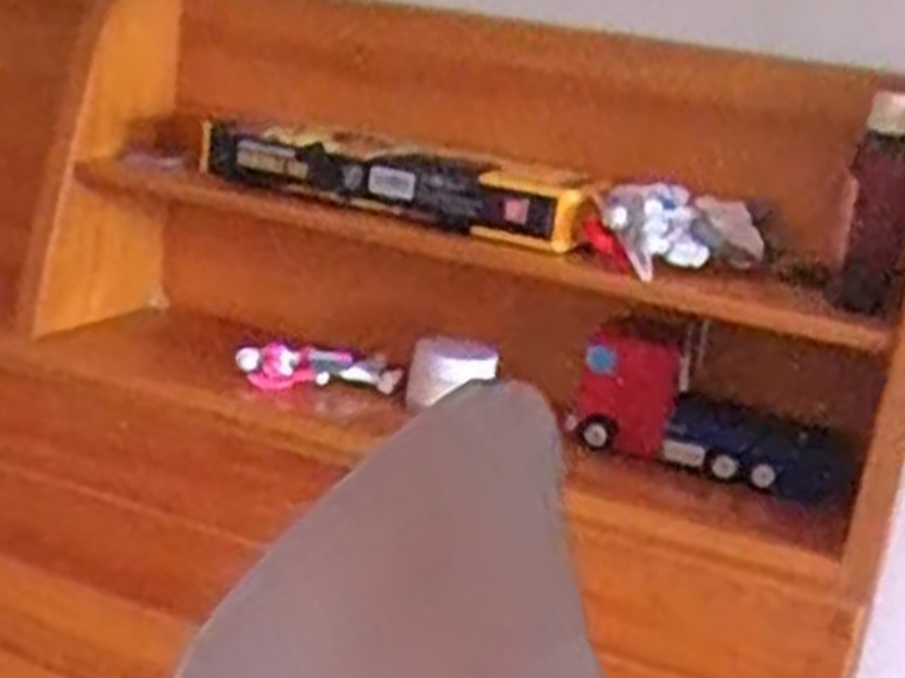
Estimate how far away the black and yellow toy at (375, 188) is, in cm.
81.0
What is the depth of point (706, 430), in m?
0.73
